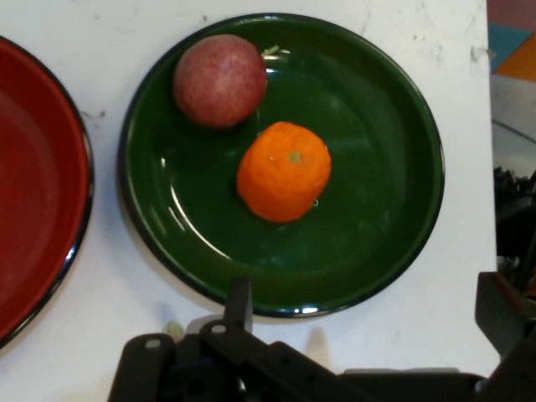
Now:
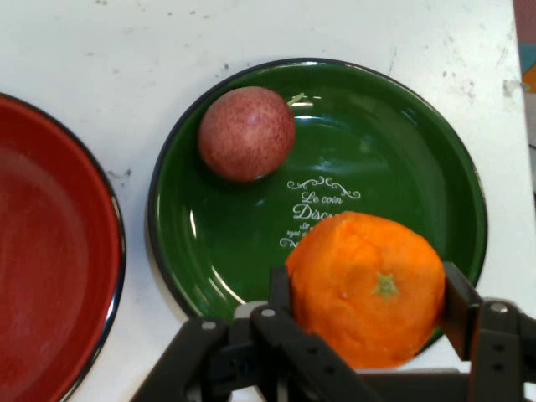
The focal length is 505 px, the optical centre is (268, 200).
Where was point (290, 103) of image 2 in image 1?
[264, 55]
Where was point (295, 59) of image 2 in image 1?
[271, 14]
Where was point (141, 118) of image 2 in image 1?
[116, 63]
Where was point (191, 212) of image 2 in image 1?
[162, 154]
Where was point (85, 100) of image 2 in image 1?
[62, 42]
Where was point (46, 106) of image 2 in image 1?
[23, 46]
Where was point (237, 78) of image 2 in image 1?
[214, 28]
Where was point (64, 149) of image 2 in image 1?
[38, 85]
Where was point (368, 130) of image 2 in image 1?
[338, 86]
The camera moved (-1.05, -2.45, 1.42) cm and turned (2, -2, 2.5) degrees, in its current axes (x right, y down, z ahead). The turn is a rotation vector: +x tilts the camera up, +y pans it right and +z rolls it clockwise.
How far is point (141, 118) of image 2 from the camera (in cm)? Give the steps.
Match in image 1: (116, 63)
Lens distortion: small
Corrected for the turn = (116, 63) rotated by (-2, 2, -2.5) degrees = (131, 89)
Disparity in y = 89 - 118 = -29 px
Pixels from centre = 89 - 200 = -111 px
Depth = (focal length * move down - pixels from centre * move ahead) / disparity = (505 * (-2.45) - (-111) * 1.42) / (-29) = (-1237.25 - (-157.62)) / (-29) = -1079.63 / (-29) = 37.2 cm
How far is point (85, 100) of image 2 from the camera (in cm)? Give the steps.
Match in image 1: (62, 42)
Lens distortion: small
Corrected for the turn = (62, 42) rotated by (-2, 2, -2.5) degrees = (78, 72)
Disparity in y = 72 - 100 = -28 px
Pixels from centre = 72 - 200 = -128 px
Depth = (focal length * move down - pixels from centre * move ahead) / disparity = (505 * (-2.45) - (-128) * 1.42) / (-28) = (-1237.25 - (-181.76)) / (-28) = -1055.49 / (-28) = 37.7 cm
